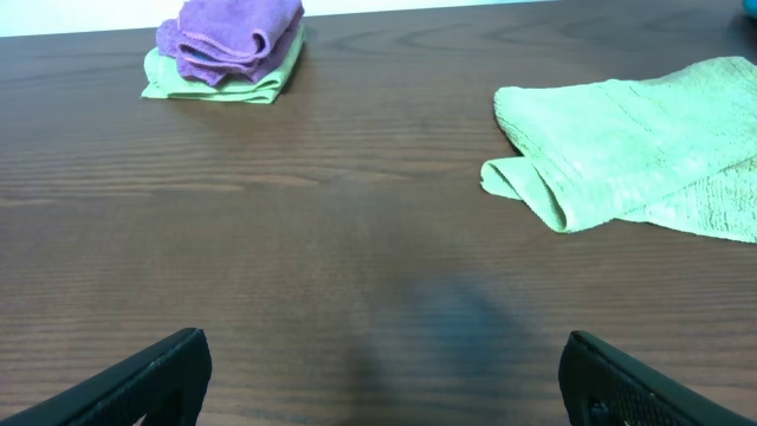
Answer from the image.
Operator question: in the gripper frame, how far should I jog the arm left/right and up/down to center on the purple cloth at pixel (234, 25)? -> 13.8 centimeters left, then 7.4 centimeters up
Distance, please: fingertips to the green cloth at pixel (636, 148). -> about 33.8 centimeters
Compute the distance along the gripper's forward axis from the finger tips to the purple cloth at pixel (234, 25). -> about 33.4 centimeters
